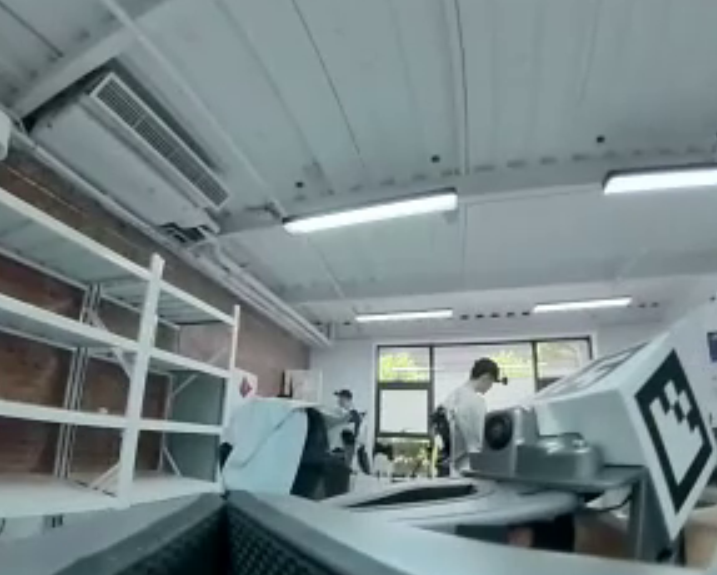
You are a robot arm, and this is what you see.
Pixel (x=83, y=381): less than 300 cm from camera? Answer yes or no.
yes
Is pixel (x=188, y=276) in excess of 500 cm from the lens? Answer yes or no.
no
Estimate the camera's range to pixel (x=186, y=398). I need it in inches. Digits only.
105.3
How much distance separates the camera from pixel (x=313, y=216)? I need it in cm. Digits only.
259.8
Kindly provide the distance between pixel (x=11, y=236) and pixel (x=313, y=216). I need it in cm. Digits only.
188.2
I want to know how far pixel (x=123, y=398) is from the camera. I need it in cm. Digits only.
224.2
